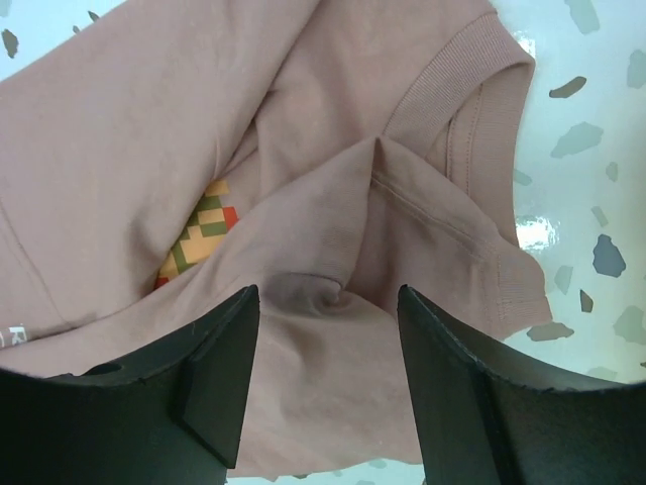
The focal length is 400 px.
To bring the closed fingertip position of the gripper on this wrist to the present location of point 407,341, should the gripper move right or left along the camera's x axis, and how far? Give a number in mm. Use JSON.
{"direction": "right", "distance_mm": 27}

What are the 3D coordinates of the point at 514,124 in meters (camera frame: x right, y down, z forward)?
(0.079, -0.053, 0.170)

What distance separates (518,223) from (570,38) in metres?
0.077

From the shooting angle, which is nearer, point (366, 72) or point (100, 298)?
point (366, 72)

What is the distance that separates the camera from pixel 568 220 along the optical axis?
178 millimetres

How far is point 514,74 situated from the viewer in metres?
0.164

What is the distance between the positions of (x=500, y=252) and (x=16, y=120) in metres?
0.255

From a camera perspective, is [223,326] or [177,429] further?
[223,326]

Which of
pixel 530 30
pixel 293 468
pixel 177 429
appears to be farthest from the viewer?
pixel 293 468

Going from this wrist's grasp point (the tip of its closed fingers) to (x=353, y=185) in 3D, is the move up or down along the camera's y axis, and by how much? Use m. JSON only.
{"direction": "up", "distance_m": 0.044}

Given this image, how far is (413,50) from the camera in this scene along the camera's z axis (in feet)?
0.549

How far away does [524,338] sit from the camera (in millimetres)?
198

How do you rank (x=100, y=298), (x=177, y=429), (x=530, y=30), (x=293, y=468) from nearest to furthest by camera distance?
(x=177, y=429) < (x=530, y=30) < (x=293, y=468) < (x=100, y=298)

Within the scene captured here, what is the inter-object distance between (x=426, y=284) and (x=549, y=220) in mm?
62

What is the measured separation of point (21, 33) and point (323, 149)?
0.526 feet

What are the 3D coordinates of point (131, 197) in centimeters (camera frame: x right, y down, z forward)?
(-10.6, -2.7, 21.0)

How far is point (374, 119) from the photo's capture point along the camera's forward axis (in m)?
0.179

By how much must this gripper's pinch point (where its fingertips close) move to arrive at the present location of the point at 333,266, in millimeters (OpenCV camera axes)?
(2, -11, 16)

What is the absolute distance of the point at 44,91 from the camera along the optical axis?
0.200 meters

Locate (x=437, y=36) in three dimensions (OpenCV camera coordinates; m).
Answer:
(0.044, -0.088, 0.164)

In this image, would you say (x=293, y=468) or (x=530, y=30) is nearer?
(x=530, y=30)

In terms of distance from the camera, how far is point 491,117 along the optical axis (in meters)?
0.170

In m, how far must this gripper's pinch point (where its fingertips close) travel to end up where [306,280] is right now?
0.020

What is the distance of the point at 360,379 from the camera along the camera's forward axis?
0.183 m

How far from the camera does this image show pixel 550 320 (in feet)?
0.622

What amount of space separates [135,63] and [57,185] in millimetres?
83

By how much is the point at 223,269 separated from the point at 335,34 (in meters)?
0.114
